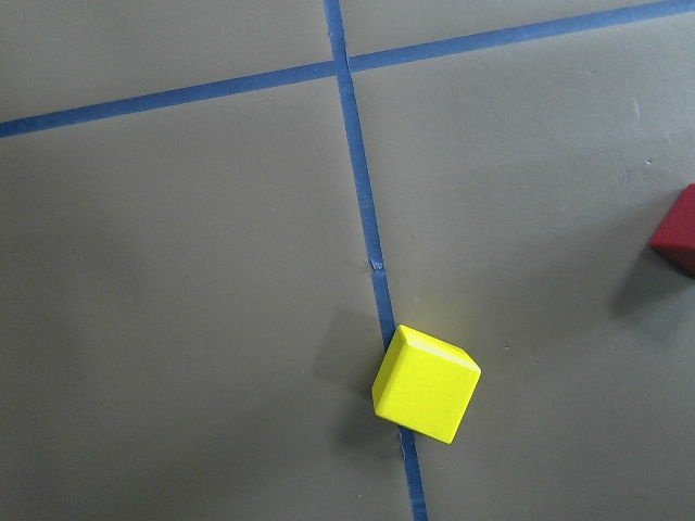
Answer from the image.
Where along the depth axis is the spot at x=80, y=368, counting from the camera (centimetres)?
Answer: 34.7 cm.
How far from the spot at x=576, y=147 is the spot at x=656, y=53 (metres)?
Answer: 0.079 m.
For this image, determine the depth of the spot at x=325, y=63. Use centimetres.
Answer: 33.1 cm.
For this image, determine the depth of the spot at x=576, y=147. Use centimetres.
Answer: 33.4 cm.
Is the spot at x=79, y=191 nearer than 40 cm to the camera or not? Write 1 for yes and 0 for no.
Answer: 1
